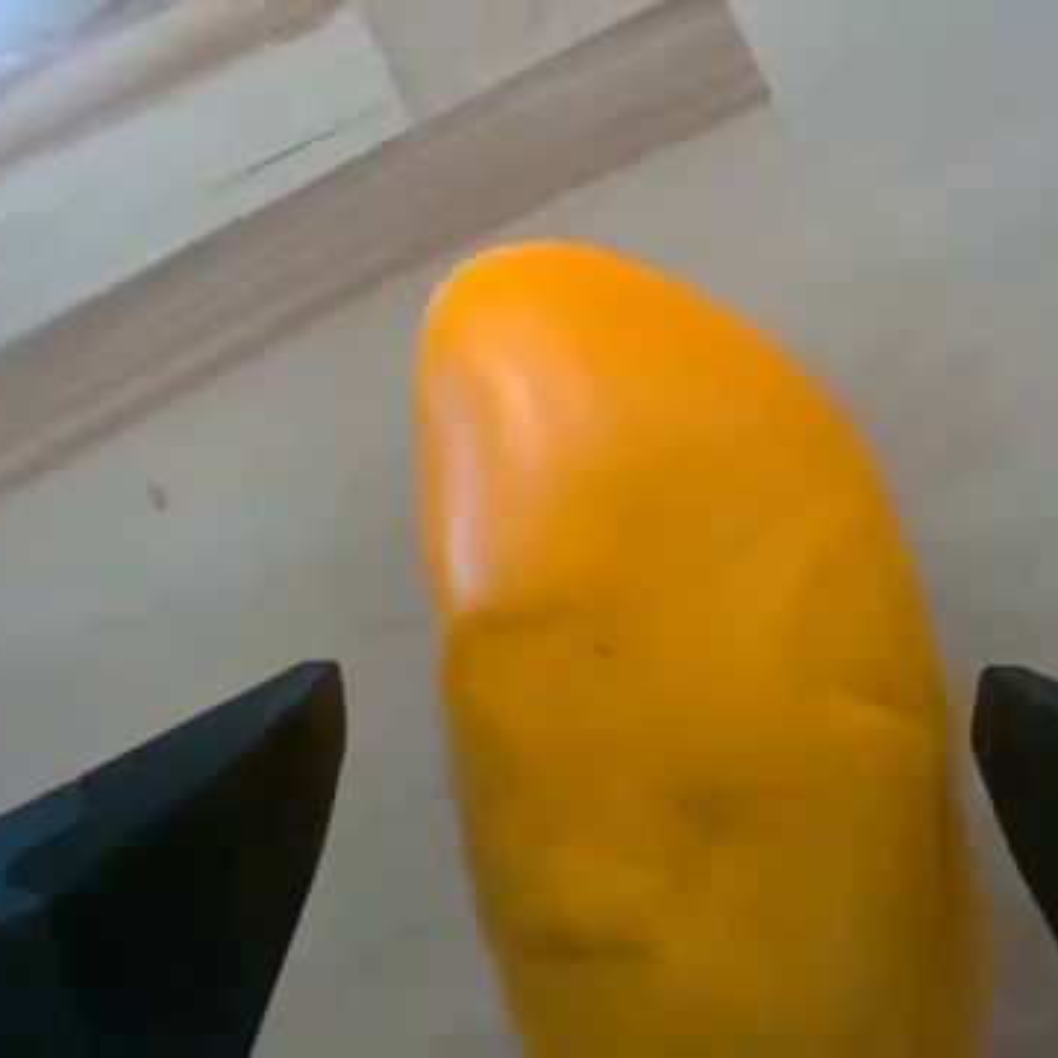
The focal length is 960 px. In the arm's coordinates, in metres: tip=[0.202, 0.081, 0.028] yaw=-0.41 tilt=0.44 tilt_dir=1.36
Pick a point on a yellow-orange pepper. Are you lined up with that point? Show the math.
Yellow-orange pepper: at (724, 886)
Spot straight below the gripper: (666, 704)
Offset right in the image ≈ 0.006 m
Offset up in the image ≈ -0.019 m
Image right, in the arm's axes = (cos(yaw), sin(yaw)) = (cos(-0.41), sin(-0.41)) = (0.917, -0.399)
Image up, in the arm's axes = (-sin(yaw), cos(yaw)) = (0.399, 0.917)
Move = offset right × image right + offset up × image up = 0.006 × (0.917, -0.399) + (-0.019) × (0.399, 0.917) = (-0.002, -0.020) m
Goal = tip + move = (0.202, 0.081) + (-0.002, -0.020) = (0.200, 0.061) m
Distance to move = √((-0.002)² + (-0.020)²) = 0.02010 m
Lined up (within 0.02 m)? 0.02010 ≥ 0.02, so no
